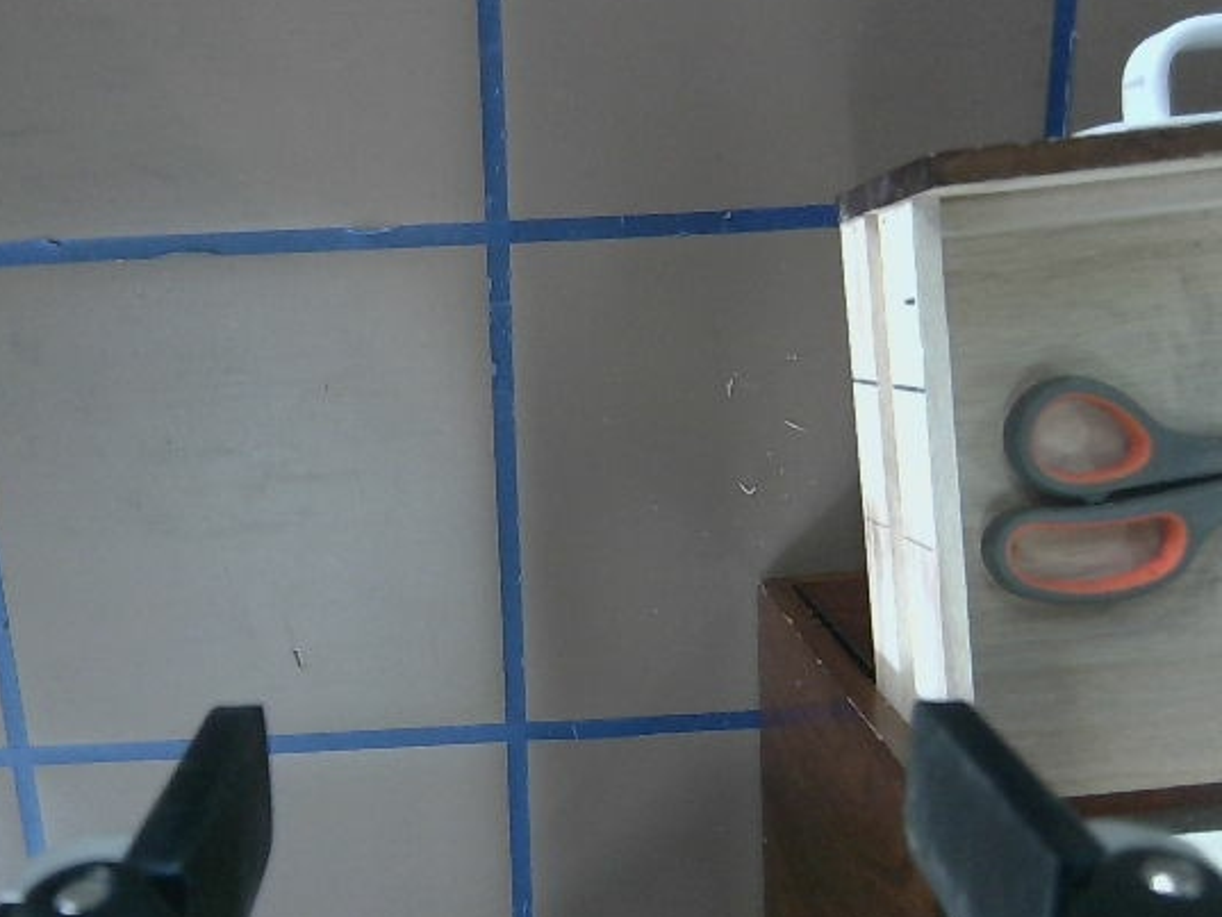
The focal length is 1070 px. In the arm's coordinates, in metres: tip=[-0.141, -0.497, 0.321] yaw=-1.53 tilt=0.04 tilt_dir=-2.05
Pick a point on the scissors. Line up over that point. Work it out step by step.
Scissors: at (1082, 444)
Where the gripper would land: (527, 378)
Error right in the picture ≈ 0.184 m
Error up in the picture ≈ -0.009 m
Picture right, in the arm's axes = (cos(yaw), sin(yaw)) = (cos(-1.53), sin(-1.53)) = (0.041, -0.999)
Picture up, in the arm's axes = (-sin(yaw), cos(yaw)) = (0.999, 0.041)
Move = error right × picture right + error up × picture up = 0.184 × (0.041, -0.999) + (-0.009) × (0.999, 0.041) = (-0.001, -0.184) m
New position = tip + move = (-0.141, -0.497) + (-0.001, -0.184) = (-0.142, -0.681) m
Length of the move = √((-0.001)² + (-0.184)²) = 0.184 m
Lined up already (within 0.02 m)? 0.184 ≥ 0.02, so no
